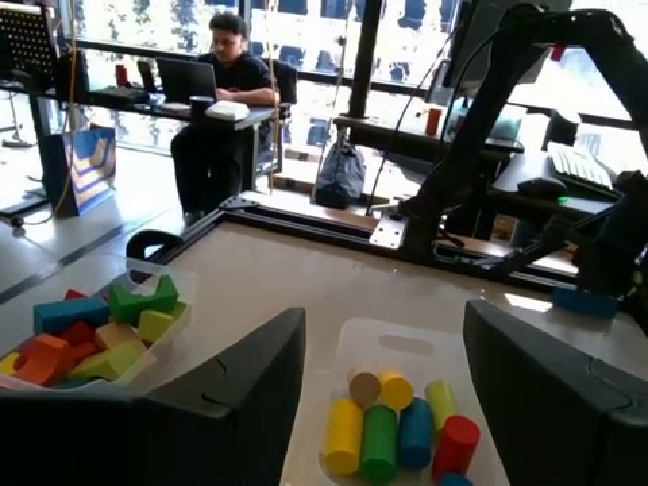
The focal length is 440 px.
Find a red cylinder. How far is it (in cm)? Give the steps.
Position in the image: (462, 434)
Opposite edges: (438, 445), (471, 457)
Apparent span = sqrt((471 - 438)^2 + (457 - 445)^2) = 35 px
True span: about 2.7 cm
Distance = focal length * true span / apparent span = 440 * 2.7 / 35 = 33.9 cm
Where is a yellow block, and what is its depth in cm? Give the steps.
Position in the image: (342, 444)
Opposite edges: (326, 435), (361, 438)
Apparent span = sqrt((361 - 326)^2 + (438 - 435)^2) = 35 px
True span: about 3.0 cm
Distance = focal length * true span / apparent span = 440 * 3.0 / 35 = 37.7 cm
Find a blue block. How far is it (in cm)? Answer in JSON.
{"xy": [57, 315], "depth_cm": 40.9}
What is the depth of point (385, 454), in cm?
36.0
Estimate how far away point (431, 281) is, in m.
0.710
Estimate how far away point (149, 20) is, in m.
3.179
